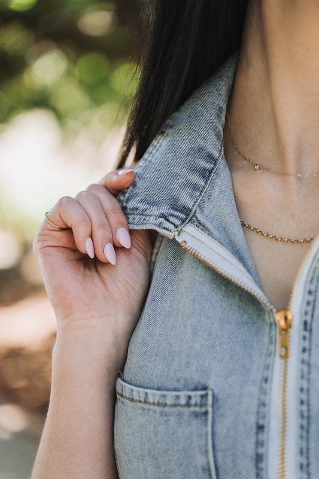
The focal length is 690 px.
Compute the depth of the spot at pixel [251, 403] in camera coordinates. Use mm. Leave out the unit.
387
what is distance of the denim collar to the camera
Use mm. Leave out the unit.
443
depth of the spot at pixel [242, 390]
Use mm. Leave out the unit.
391
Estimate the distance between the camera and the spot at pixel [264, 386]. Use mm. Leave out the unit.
386
